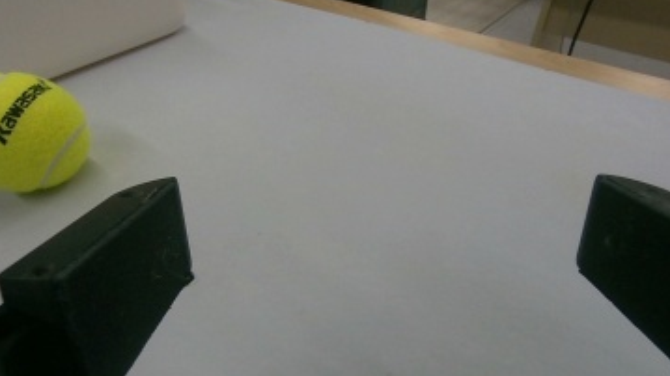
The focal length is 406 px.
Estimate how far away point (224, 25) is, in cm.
44.4
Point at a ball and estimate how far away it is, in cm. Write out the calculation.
Pixel: (21, 133)
Endpoints: (24, 73), (24, 192)
Span in pixels = 192 - 73 = 119 px
Real span ≈ 6.5 cm
Distance from the camera = focal length * real span / span in pixels = 406 * 6.5 / 119 = 22.2 cm
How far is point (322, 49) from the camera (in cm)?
39.9
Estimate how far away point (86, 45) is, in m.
0.35
